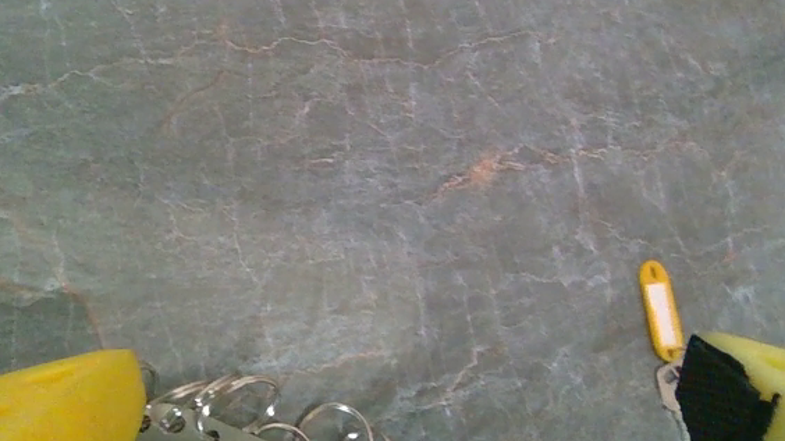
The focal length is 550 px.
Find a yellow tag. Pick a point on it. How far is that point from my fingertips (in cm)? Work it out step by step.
Where the fingertips would meet: at (409, 363), depth: about 9.4 cm
Yellow tag: at (664, 323), depth: about 26.7 cm
Forward = object depth - fingertip depth = 26.7 - 9.4 = 17.3 cm
Right of the fingertips: about 12.8 cm
Down from the fingertips: about 4.5 cm
Total distance = sqrt(forward^2 + right^2 + down^2) = sqrt(17.3^2 + 12.8^2 + 4.5^2) = 22.0 cm
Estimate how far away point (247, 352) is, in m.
0.161
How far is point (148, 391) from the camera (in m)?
0.144
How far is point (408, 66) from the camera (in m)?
0.224
